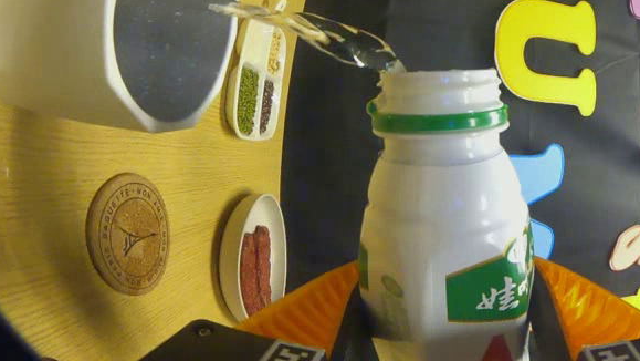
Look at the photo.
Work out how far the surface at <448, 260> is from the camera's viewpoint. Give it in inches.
roughly 3.6 inches
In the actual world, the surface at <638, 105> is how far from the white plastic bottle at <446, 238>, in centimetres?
roughly 111.9 centimetres
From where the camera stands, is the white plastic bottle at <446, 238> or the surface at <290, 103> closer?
the white plastic bottle at <446, 238>
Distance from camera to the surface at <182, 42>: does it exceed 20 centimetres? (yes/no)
no
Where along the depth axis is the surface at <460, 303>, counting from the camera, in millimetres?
roughly 94 millimetres
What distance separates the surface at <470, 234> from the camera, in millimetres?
roughly 89 millimetres
